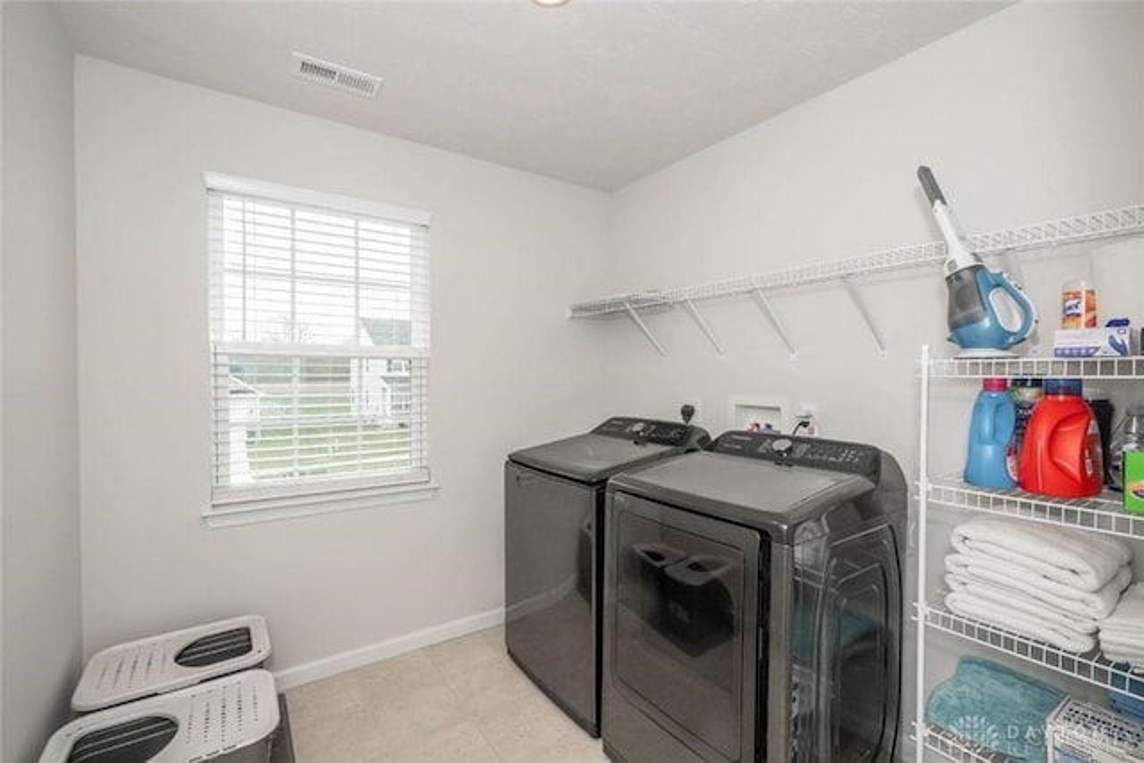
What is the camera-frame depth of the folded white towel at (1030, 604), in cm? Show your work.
Edge pixels: (944, 575), (1096, 630)
True size parallel to the image plane: about 40.8 cm
Size in the image = sqrt((1096 - 944)^2 + (630 - 575)^2) = 162 px
Focal length: about 520 px
Depth = focal length * true size / size in the image = 520 * 40.8 / 162 = 131.0 cm
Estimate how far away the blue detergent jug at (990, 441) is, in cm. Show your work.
Edge pixels: (990, 377), (990, 490)
True size parallel to the image plane: about 30.1 cm
Size in the image = 490 - 377 = 113 px
Depth = focal length * true size / size in the image = 520 * 30.1 / 113 = 138.5 cm
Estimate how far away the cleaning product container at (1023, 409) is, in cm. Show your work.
Edge pixels: (1016, 378), (1016, 477)
True size parallel to the image plane: about 26.5 cm
Size in the image = 477 - 378 = 99 px
Depth = focal length * true size / size in the image = 520 * 26.5 / 99 = 139.2 cm
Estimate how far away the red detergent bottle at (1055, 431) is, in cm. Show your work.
Edge pixels: (1061, 378), (1061, 499)
True size parallel to the image plane: about 29.0 cm
Size in the image = 499 - 378 = 121 px
Depth = focal length * true size / size in the image = 520 * 29.0 / 121 = 124.6 cm
